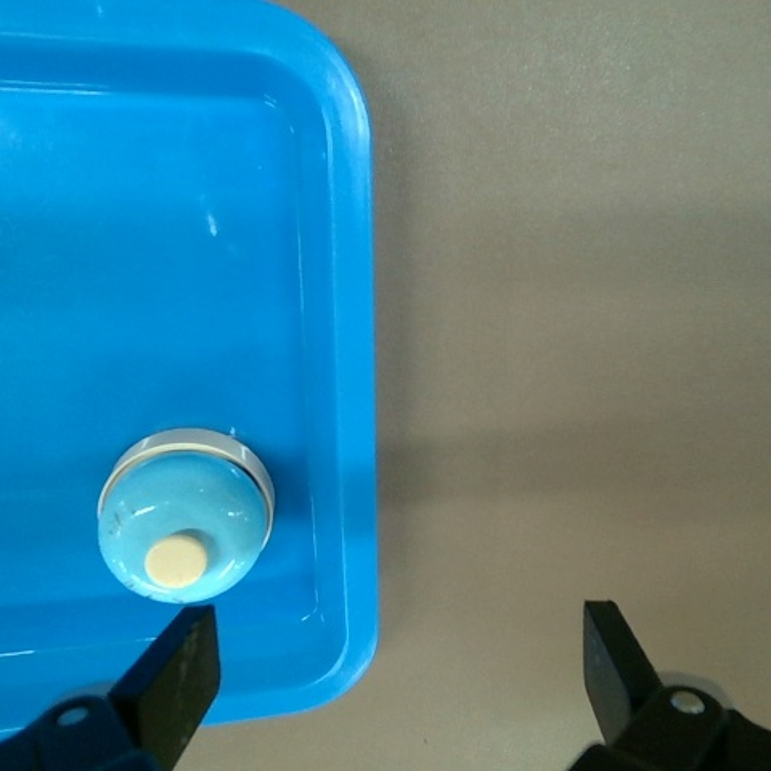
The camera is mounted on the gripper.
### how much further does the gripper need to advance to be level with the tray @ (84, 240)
0.058 m

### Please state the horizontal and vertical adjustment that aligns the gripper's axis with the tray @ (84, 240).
left 0.109 m, up 0.104 m

